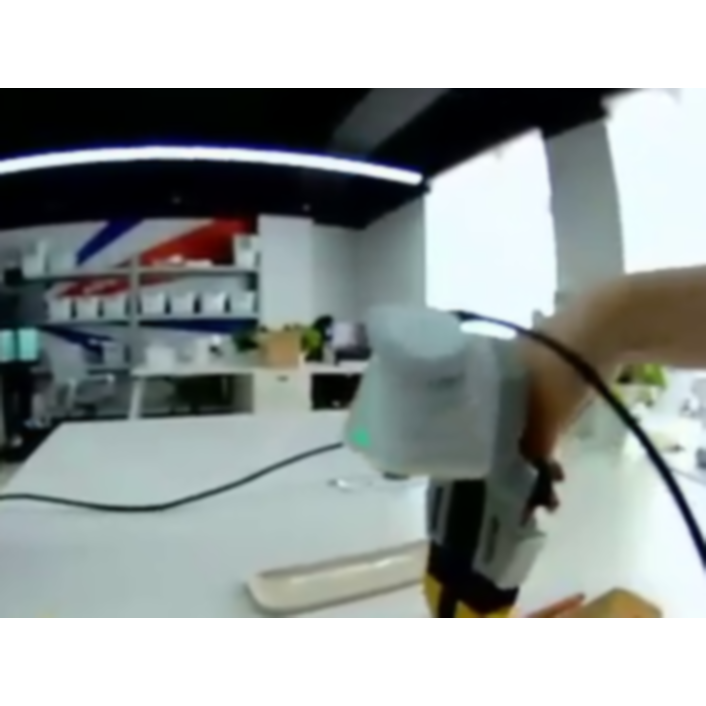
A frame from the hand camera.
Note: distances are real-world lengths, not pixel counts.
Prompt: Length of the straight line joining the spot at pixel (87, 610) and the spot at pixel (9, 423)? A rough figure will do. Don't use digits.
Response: one hundred fifty-five inches

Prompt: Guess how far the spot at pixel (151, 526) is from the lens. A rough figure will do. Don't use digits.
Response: sixteen inches

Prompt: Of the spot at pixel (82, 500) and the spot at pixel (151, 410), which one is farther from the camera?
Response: the spot at pixel (151, 410)

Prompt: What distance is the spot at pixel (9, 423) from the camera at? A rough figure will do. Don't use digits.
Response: one hundred twenty inches

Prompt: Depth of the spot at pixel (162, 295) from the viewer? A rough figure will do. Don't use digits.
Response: one hundred eighty-one inches

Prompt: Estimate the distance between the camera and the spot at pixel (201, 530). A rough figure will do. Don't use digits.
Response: sixteen inches

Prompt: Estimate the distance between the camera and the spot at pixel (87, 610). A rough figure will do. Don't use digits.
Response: nine inches

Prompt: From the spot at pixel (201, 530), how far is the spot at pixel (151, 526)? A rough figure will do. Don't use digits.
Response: two inches

